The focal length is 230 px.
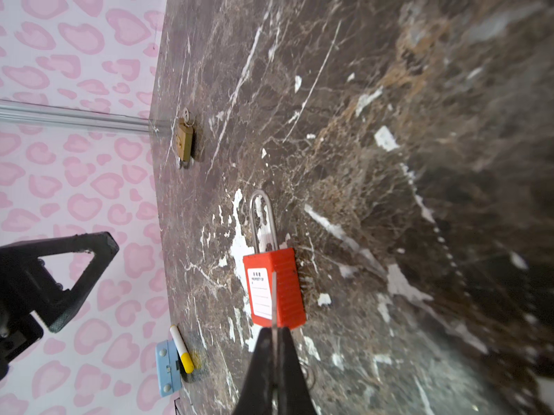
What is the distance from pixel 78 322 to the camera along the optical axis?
53.8cm

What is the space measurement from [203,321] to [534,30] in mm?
378

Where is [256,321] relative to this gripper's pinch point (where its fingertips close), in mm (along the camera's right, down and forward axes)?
(-12, 23, 66)

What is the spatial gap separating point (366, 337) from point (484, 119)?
9.5 cm

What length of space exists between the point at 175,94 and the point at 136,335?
56.0 cm

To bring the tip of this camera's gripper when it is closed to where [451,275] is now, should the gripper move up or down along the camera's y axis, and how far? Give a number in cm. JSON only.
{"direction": "up", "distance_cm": 2.9}

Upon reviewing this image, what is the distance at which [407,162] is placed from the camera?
9.2cm

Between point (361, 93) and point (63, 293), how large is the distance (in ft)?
0.761

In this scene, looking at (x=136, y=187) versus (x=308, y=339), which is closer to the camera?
(x=308, y=339)

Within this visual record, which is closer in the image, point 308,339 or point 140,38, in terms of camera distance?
point 308,339

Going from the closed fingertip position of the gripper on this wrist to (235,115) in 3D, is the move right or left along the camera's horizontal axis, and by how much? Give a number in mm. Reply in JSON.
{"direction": "left", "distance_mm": 35}

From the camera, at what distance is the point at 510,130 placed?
0.068 m

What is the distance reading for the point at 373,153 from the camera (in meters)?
0.103

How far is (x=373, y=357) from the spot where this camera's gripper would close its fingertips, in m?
0.053

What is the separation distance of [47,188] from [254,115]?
0.679m

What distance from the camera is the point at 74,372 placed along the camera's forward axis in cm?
51.4

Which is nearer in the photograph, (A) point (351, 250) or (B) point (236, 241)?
(A) point (351, 250)

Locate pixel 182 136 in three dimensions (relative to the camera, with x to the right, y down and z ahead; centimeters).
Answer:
(-12.6, -8.9, 30.7)

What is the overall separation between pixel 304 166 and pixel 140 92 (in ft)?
2.153

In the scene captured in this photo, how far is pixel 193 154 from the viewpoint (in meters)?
0.326

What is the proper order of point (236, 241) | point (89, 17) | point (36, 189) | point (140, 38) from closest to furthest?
point (236, 241)
point (89, 17)
point (140, 38)
point (36, 189)

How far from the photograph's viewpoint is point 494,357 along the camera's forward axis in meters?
0.074

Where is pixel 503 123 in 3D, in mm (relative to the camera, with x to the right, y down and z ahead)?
(66, -23, 69)

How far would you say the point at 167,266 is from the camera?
21.92 inches

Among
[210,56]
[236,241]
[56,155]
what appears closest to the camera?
[236,241]

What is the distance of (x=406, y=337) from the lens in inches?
3.78

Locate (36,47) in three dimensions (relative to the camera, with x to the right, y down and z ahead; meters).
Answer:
(-0.478, -0.299, 0.454)
